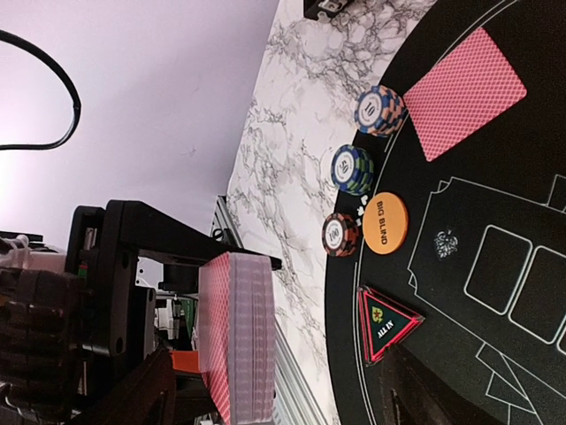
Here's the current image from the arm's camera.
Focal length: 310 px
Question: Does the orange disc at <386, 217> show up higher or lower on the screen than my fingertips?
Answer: The orange disc at <386, 217> is higher in the picture.

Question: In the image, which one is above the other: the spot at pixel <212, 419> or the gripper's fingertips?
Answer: In the image, the gripper's fingertips are above the spot at pixel <212, 419>.

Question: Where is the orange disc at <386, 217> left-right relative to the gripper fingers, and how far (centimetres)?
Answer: About 8.6 centimetres to the right.

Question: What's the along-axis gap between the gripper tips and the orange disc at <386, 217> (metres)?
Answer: Still 0.142 metres.

